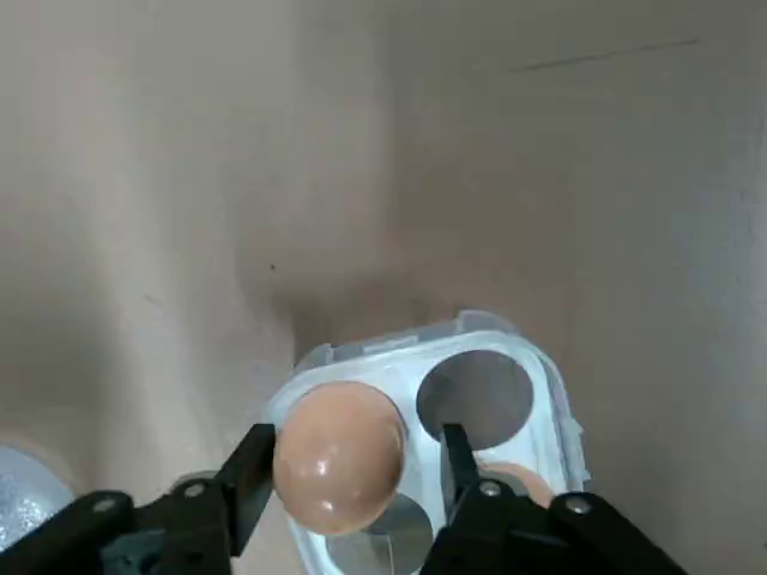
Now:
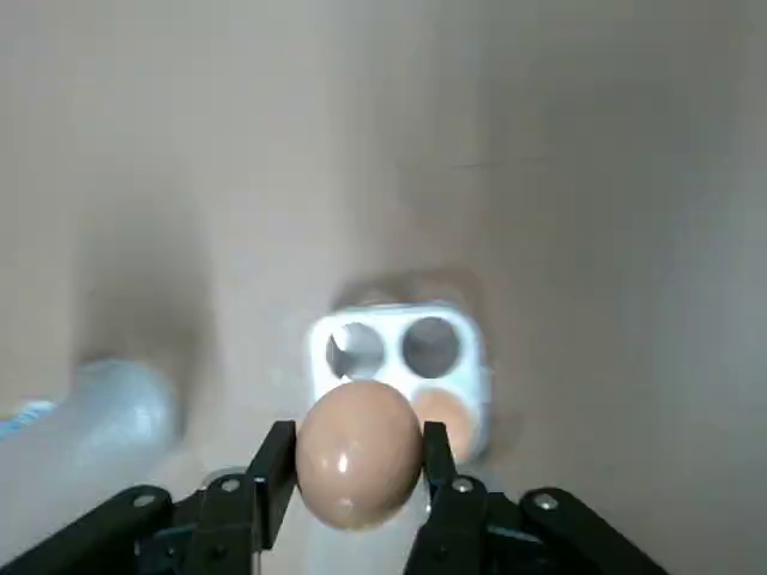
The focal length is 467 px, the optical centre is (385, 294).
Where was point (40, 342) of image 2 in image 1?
out of view
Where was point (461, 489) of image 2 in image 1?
on the gripper
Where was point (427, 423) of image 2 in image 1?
on the gripper
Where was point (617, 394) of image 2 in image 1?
out of view
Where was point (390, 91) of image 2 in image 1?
out of view
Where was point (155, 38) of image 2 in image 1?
out of view
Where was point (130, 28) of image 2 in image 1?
out of view
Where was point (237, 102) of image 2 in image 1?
out of view
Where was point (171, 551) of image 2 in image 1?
on the gripper
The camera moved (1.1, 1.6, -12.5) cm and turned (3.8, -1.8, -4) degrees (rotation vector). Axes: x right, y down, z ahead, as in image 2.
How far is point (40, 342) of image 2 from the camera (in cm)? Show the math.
Same point in image 1: out of view, so can't triangulate
Estimated depth ≈ 33.1 cm
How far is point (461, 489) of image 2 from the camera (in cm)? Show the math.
Same point in image 1: it moves with the camera, so can't triangulate
Estimated depth ≈ 10.6 cm
